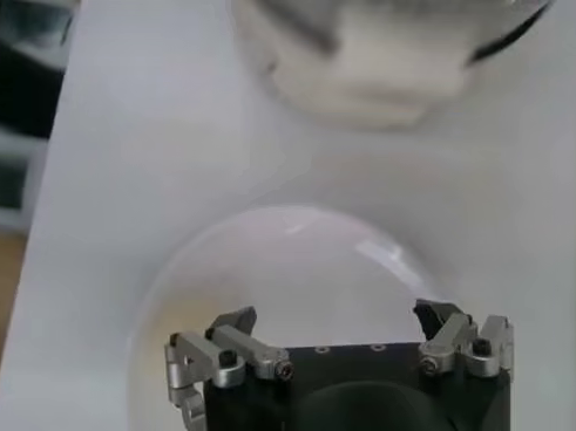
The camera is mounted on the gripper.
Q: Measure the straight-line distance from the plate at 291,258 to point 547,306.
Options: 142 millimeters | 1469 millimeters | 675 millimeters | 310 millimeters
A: 310 millimeters
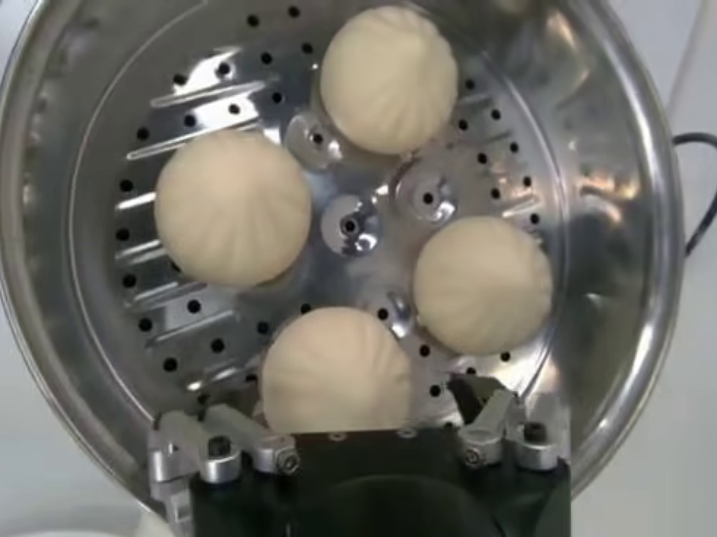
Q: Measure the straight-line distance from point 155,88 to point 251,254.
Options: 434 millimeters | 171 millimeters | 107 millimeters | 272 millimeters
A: 107 millimeters
